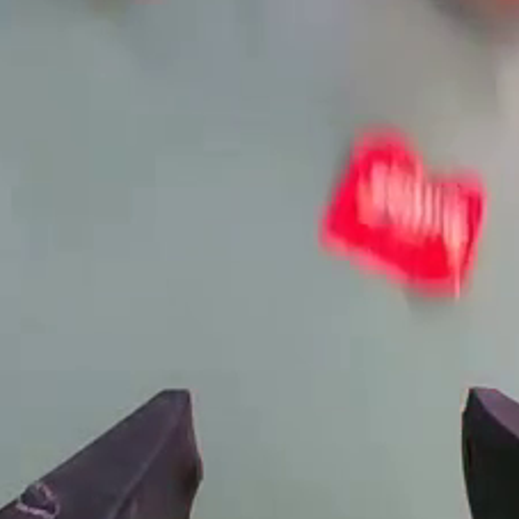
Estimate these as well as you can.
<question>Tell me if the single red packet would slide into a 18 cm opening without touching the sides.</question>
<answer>yes</answer>
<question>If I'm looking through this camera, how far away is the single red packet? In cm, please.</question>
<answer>39.8 cm</answer>
